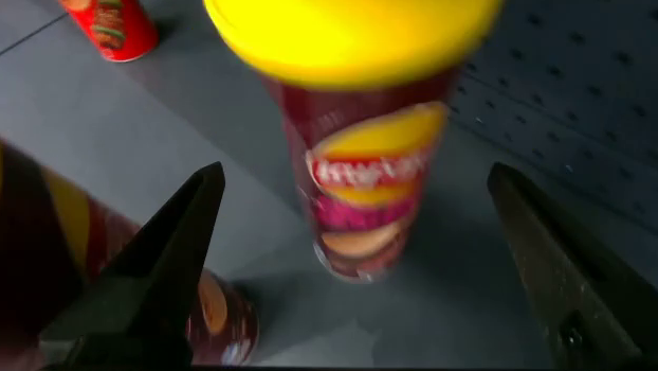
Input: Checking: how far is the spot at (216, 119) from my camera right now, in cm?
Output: About 33.2 cm from the camera.
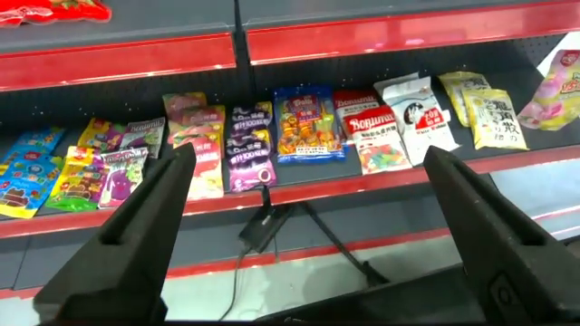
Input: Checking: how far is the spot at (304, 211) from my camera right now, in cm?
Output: About 106.9 cm from the camera.
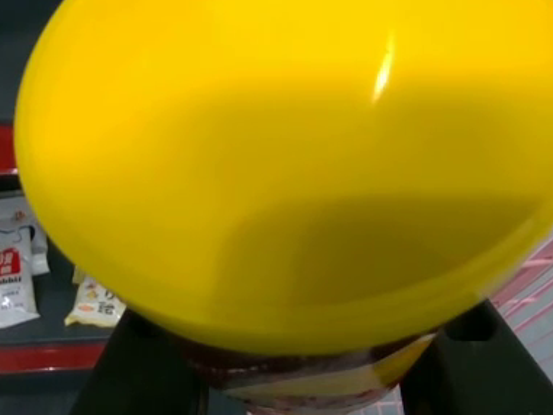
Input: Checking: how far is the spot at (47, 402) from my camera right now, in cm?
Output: About 97.6 cm from the camera.
